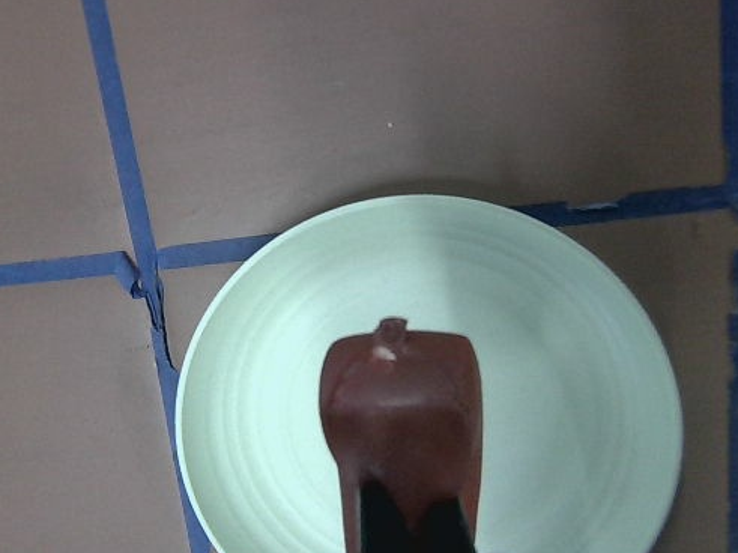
**Question:** Estimate depth: the bare plate at (574, 370). Give it in millimeters. Answer in JSON.
**Answer:** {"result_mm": 282}

**Question:** Estimate depth: the bun at (403, 407). Give it in millimeters. Answer in JSON.
**Answer:** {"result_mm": 145}

**Question:** Estimate depth: the point at (114, 531). Give it in millimeters. Answer in JSON.
**Answer:** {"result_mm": 334}

